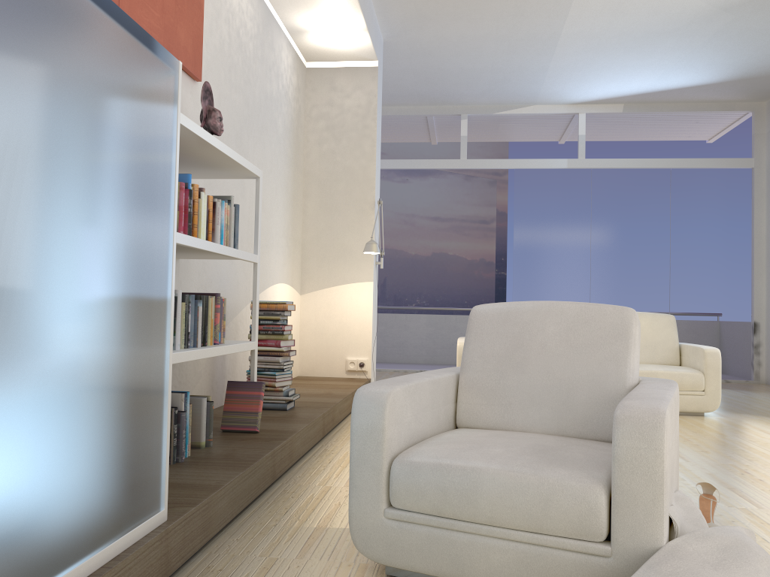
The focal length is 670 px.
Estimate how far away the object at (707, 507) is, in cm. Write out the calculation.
Edge pixels: (706, 482), (712, 526)
Real span ≈ 17.4 cm
Span in the image = √((712 - 706)² + (526 - 482)²) = 44 px
Distance from the camera = focal length × real span / span in the image = 670 × 17.4 / 44 = 265.0 cm
